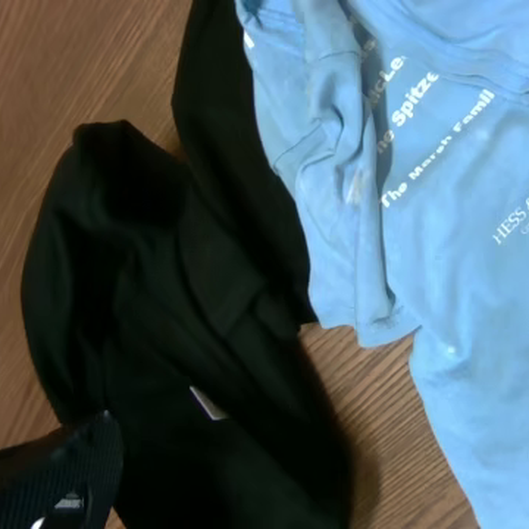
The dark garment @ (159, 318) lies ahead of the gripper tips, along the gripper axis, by 22.4 cm.
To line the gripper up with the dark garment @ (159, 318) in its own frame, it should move 12.2 cm to the left and 10.9 cm down.
